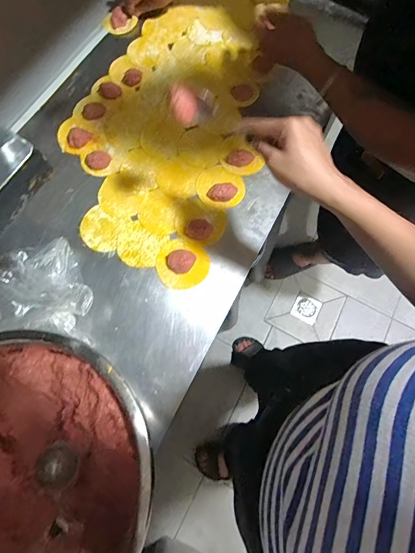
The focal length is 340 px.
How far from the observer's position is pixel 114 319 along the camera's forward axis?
514mm

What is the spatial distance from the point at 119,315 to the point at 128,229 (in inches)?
5.43

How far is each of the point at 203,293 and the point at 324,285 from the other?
956 millimetres

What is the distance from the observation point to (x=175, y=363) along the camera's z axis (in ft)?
1.648

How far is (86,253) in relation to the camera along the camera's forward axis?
0.534 meters

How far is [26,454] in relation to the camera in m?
0.428

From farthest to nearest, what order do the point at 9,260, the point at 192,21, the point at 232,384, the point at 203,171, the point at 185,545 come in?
the point at 232,384, the point at 185,545, the point at 192,21, the point at 203,171, the point at 9,260

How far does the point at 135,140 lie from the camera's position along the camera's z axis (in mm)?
587

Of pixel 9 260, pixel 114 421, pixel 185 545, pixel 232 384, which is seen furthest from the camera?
pixel 232 384

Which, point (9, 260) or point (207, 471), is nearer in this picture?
point (9, 260)

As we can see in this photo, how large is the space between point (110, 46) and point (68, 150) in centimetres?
24.9

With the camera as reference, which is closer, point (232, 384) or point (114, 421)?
point (114, 421)

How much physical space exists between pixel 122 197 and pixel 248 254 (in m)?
0.229

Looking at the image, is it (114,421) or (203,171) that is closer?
(114,421)

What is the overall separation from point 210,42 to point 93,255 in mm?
487

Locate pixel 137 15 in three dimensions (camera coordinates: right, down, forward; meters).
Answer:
(-0.145, -0.541, 0.653)

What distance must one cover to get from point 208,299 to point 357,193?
0.877 feet

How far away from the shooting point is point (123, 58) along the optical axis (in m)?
0.624

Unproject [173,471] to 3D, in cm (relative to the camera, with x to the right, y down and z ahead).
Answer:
(-11.4, 63.7, 122.7)

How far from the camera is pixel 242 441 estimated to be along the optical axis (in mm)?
1200

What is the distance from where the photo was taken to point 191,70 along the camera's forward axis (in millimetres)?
629

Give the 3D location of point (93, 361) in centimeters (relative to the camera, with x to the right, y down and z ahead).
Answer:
(-12.4, 9.0, 38.5)

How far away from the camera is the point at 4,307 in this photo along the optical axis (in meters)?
0.471
